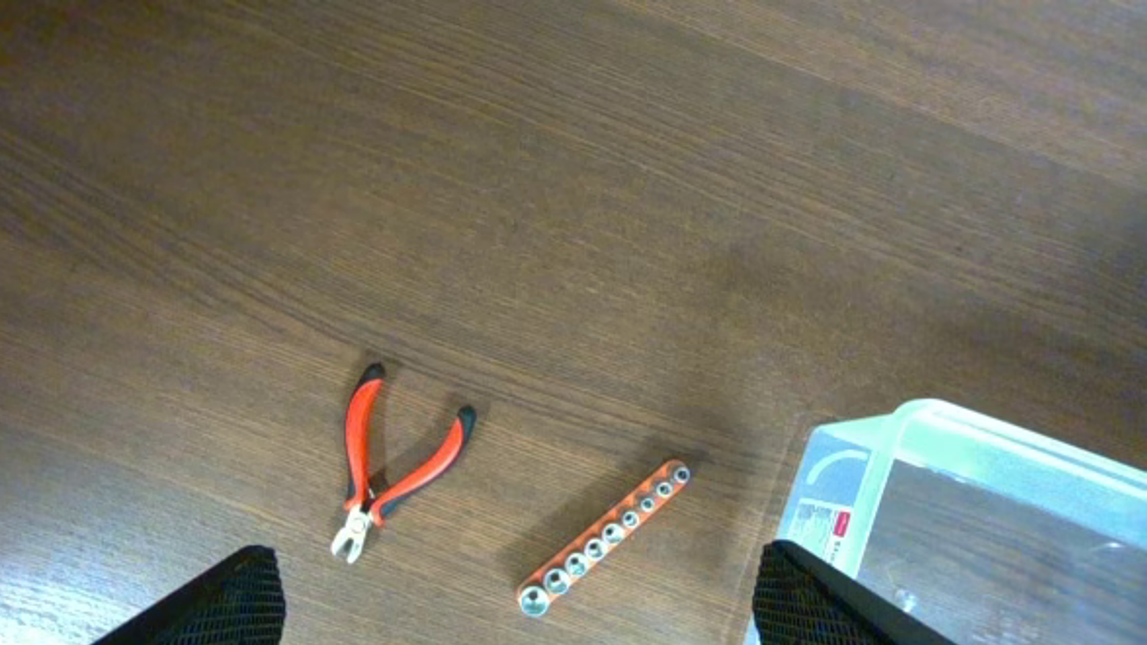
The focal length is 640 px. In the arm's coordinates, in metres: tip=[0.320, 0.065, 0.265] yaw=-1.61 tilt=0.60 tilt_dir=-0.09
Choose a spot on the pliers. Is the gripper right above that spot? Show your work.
Pliers: at (368, 509)
Spot straight below the gripper: (504, 478)
Error right in the image ~ -0.076 m
Error up in the image ~ -0.017 m
Image right, in the arm's axes = (cos(yaw), sin(yaw)) = (cos(-1.61), sin(-1.61)) = (-0.039, -0.999)
Image up, in the arm's axes = (-sin(yaw), cos(yaw)) = (0.999, -0.039)
Move = error right * image right + error up * image up = -0.076 * (-0.039, -0.999) + (-0.017) * (0.999, -0.039) = (-0.014, 0.077) m
Goal = tip + move = (0.320, 0.065) + (-0.014, 0.077) = (0.306, 0.142) m
Distance to move = sqrt((-0.014)**2 + 0.077**2) = 0.078 m
Lined up (within 0.02 m)? 0.078 >= 0.02, so no
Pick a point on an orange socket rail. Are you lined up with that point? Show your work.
Orange socket rail: at (602, 538)
Spot straight below the gripper: (504, 478)
Error right in the image ~ 0.056 m
Error up in the image ~ -0.033 m
Image right, in the arm's axes = (cos(yaw), sin(yaw)) = (cos(-1.61), sin(-1.61)) = (-0.039, -0.999)
Image up, in the arm's axes = (-sin(yaw), cos(yaw)) = (0.999, -0.039)
Move = error right * image right + error up * image up = 0.056 * (-0.039, -0.999) + (-0.033) * (0.999, -0.039) = (-0.035, -0.055) m
Goal = tip + move = (0.320, 0.065) + (-0.035, -0.055) = (0.285, 0.010) m
Distance to move = sqrt((-0.035)**2 + (-0.055)**2) = 0.065 m
Lined up (within 0.02 m)? 0.065 >= 0.02, so no
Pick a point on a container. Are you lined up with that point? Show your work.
Container: at (966, 515)
Spot straight below the gripper: (504, 478)
Error right in the image ~ 0.277 m
Error up in the image ~ -0.020 m
Image right, in the arm's axes = (cos(yaw), sin(yaw)) = (cos(-1.61), sin(-1.61)) = (-0.039, -0.999)
Image up, in the arm's axes = (-sin(yaw), cos(yaw)) = (0.999, -0.039)
Move = error right * image right + error up * image up = 0.277 * (-0.039, -0.999) + (-0.020) * (0.999, -0.039) = (-0.031, -0.276) m
Goal = tip + move = (0.320, 0.065) + (-0.031, -0.276) = (0.289, -0.211) m
Distance to move = sqrt((-0.031)**2 + (-0.276)**2) = 0.278 m
Lined up (within 0.02 m)? 0.278 >= 0.02, so no
